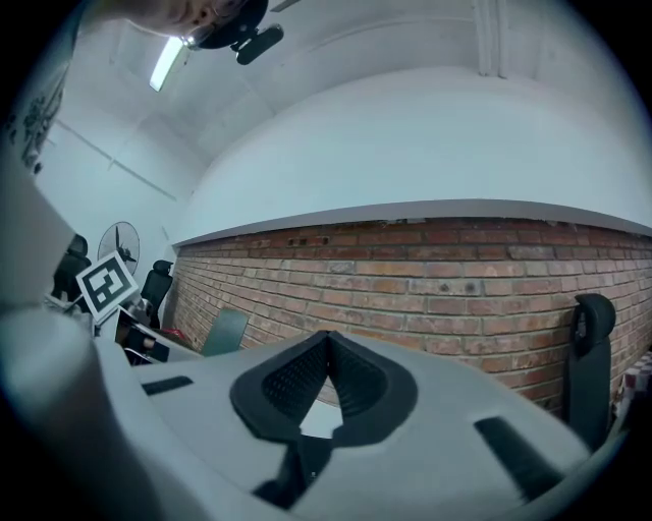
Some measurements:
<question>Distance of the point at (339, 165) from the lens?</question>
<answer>Somewhere near 57.9 centimetres.</answer>
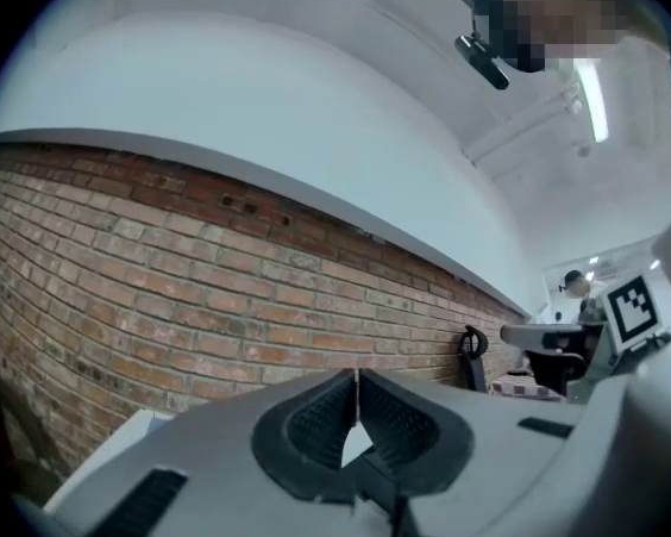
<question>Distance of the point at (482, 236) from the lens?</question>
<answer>Somewhere near 94.3 centimetres.</answer>
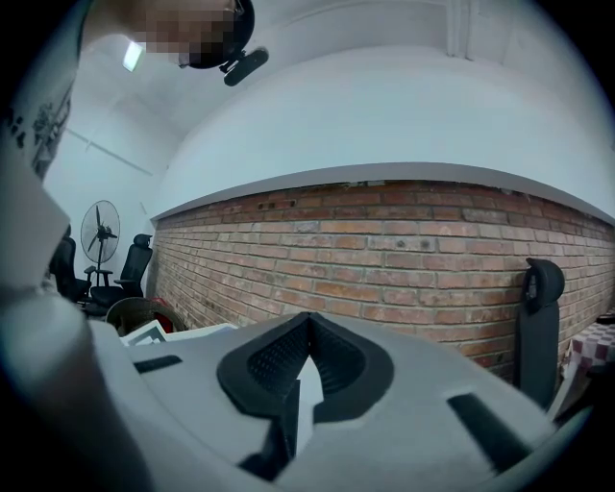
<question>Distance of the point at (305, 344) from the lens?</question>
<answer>Somewhere near 9.5 centimetres.</answer>
